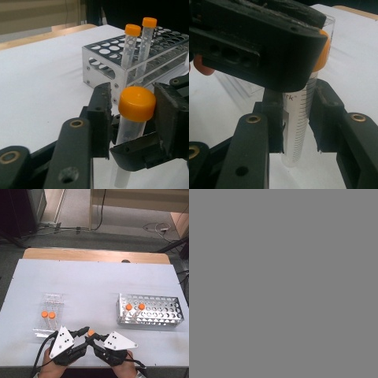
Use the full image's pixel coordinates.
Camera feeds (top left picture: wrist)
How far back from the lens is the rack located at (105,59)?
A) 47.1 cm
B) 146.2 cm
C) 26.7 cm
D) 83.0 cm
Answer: C
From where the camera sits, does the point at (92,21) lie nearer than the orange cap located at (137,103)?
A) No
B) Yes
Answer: A
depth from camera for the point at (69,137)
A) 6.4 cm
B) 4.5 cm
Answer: A
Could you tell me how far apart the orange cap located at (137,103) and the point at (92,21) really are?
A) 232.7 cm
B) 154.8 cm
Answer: B
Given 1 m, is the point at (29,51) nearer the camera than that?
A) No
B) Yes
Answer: B
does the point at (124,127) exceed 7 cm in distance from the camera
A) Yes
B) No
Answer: A
